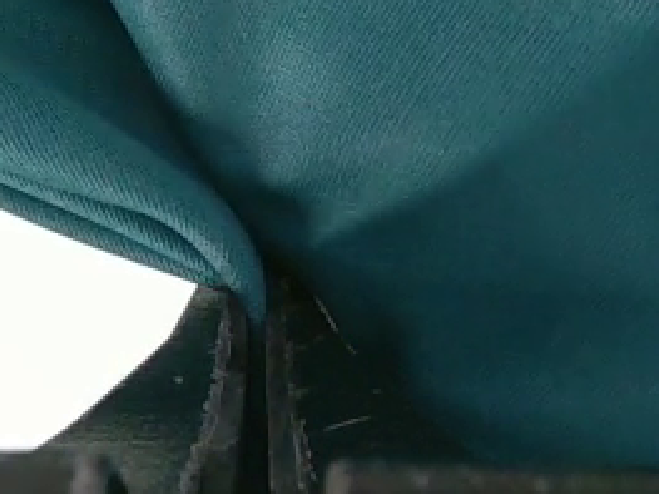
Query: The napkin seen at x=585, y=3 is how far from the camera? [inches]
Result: 4.1 inches
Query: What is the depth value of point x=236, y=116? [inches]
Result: 5.0 inches
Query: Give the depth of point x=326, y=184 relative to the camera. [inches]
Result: 4.9 inches
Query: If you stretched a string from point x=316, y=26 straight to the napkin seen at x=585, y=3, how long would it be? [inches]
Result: 1.2 inches
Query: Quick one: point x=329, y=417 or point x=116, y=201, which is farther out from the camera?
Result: point x=116, y=201
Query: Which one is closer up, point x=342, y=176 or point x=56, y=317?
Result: point x=342, y=176
